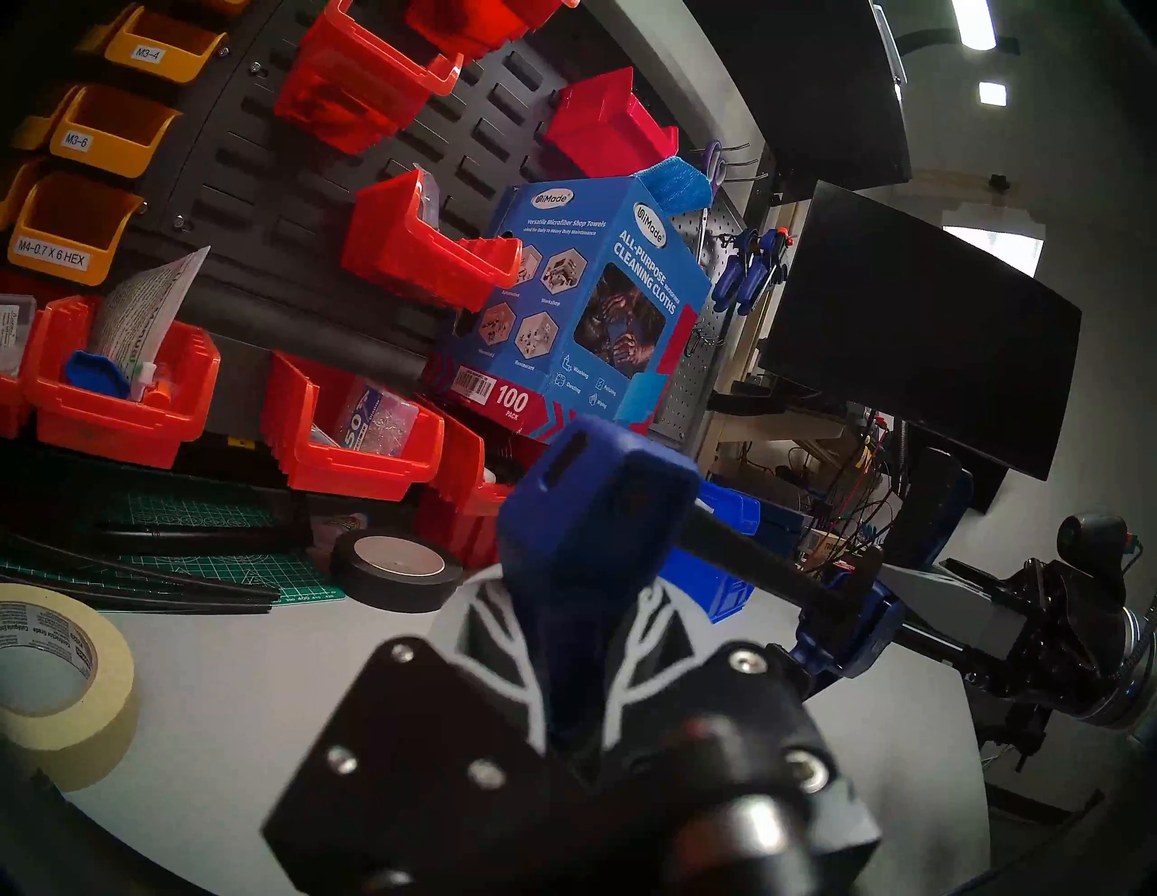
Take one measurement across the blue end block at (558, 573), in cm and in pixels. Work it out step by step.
Real size ≈ 3.1 cm
Endpoints: (498, 546), (631, 606)
Size in the image = √((631 − 498)² + (606 − 546)²) = 146 px
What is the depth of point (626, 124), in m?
0.439
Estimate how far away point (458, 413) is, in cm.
44.1
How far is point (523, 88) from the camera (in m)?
0.468
